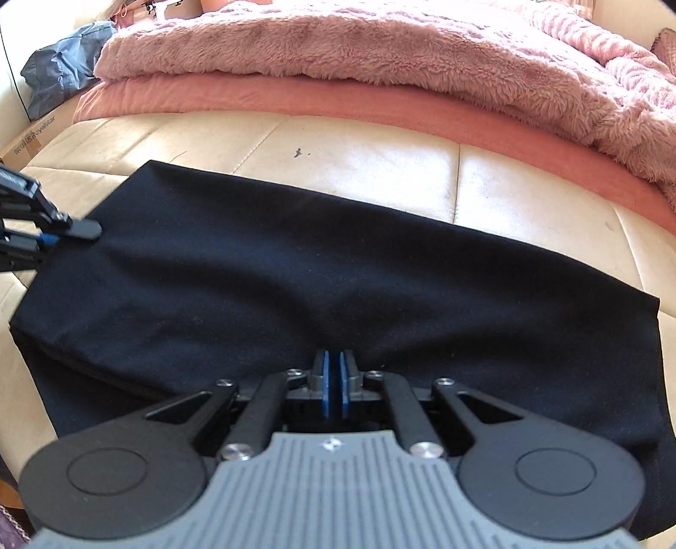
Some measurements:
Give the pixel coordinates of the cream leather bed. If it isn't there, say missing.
column 380, row 162
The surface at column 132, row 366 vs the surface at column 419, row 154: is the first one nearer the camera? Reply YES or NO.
YES
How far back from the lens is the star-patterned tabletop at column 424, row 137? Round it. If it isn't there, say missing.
missing
